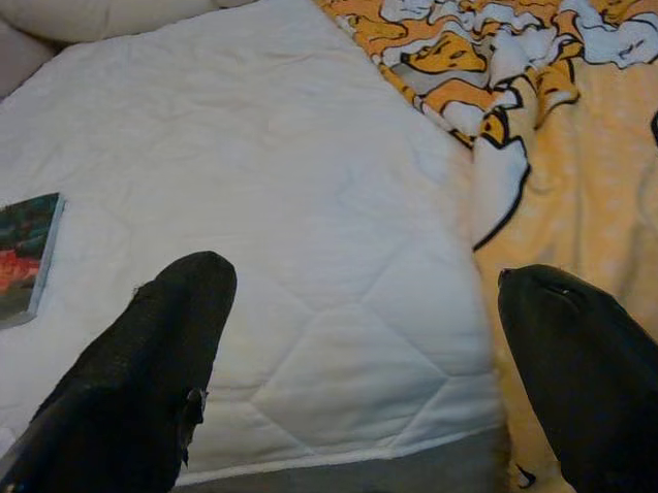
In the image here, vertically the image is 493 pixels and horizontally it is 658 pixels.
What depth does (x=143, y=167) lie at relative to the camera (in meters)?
0.561

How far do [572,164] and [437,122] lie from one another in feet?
0.588

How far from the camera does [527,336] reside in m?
0.088

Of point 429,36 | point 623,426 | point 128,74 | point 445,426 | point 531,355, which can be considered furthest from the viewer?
point 128,74

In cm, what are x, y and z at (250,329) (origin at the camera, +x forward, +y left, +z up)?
(35.3, 6.5, -6.9)

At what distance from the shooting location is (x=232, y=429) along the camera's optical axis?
33.8cm

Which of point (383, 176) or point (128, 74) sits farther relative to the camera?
point (128, 74)

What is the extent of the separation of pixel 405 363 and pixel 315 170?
0.242 metres

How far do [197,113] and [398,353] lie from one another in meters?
0.503

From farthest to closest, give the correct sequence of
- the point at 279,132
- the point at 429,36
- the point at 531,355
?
the point at 429,36
the point at 279,132
the point at 531,355

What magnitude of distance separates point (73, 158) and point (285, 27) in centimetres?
51.6

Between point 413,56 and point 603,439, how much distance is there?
0.638 m

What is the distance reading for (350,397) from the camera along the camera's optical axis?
33.5 centimetres

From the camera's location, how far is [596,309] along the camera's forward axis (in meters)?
0.073

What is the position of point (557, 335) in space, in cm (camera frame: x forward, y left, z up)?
(7.8, -4.3, -1.7)

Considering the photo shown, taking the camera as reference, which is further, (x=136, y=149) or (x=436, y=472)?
(x=136, y=149)

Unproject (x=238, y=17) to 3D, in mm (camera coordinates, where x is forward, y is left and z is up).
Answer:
(1018, 218, 552)

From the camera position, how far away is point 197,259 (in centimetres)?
9.4

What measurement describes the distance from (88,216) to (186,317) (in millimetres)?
500

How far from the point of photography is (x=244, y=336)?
0.351 m

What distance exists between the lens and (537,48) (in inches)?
22.30

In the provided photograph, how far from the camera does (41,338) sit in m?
0.378

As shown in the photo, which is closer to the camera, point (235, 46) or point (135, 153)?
point (135, 153)
